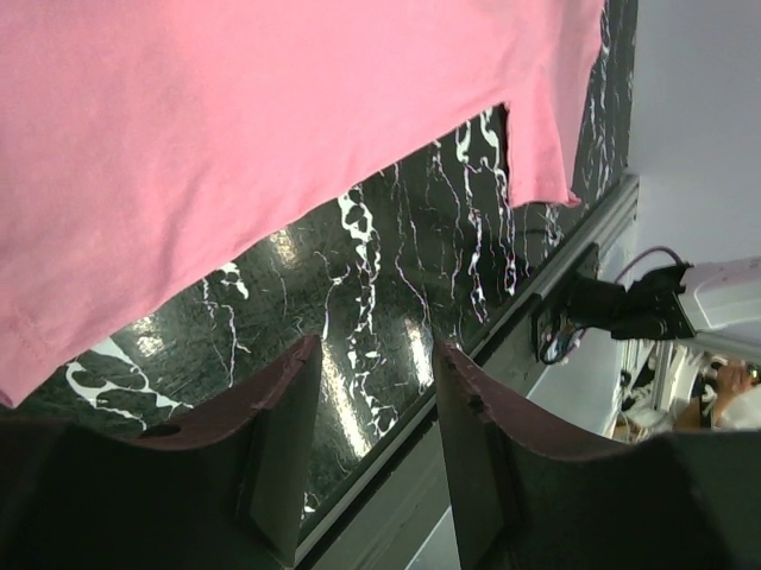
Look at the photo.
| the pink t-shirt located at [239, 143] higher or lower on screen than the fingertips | Higher. |
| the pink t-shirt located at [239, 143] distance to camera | 0.22m. |
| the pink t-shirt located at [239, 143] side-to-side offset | Left: 0.07m. |
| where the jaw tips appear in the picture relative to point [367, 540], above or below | Above. |
